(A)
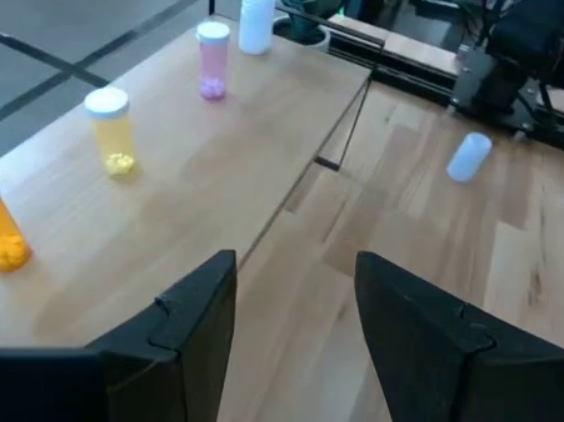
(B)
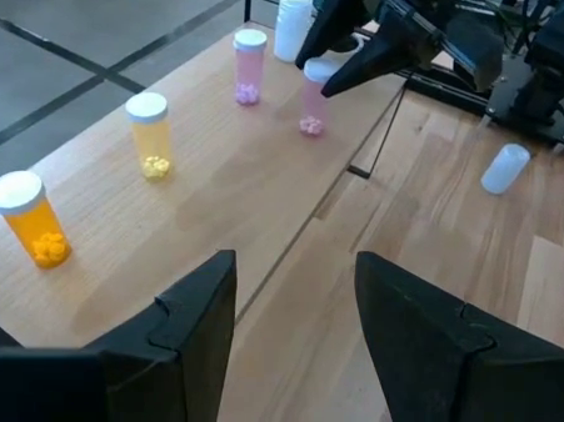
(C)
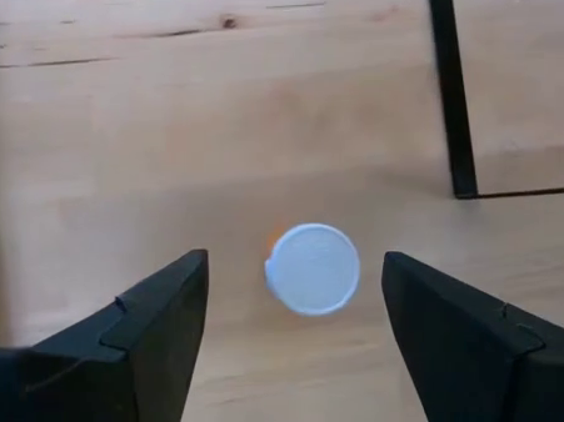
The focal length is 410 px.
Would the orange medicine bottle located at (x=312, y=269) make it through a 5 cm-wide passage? yes
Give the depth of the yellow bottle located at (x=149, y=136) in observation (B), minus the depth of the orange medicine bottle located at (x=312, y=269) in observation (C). 15.5 cm
